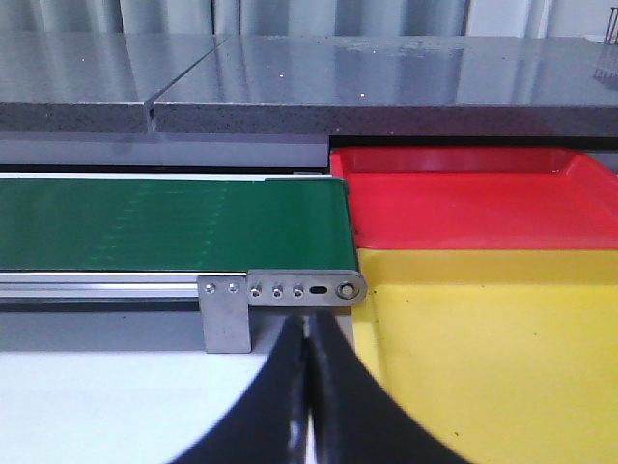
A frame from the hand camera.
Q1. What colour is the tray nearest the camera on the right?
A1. Yellow

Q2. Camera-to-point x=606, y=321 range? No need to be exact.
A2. Maybe 375 millimeters.

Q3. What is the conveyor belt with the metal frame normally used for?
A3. It is used to move items along from one place to another.

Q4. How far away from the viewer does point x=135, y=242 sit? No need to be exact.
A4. 353 millimeters.

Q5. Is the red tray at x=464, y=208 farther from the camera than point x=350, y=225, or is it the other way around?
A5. Farther: the red tray at x=464, y=208

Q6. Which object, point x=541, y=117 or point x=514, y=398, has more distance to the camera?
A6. Looks like point x=541, y=117.

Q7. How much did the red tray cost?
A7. The photo can't tell.

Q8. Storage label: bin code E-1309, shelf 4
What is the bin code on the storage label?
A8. E-1309

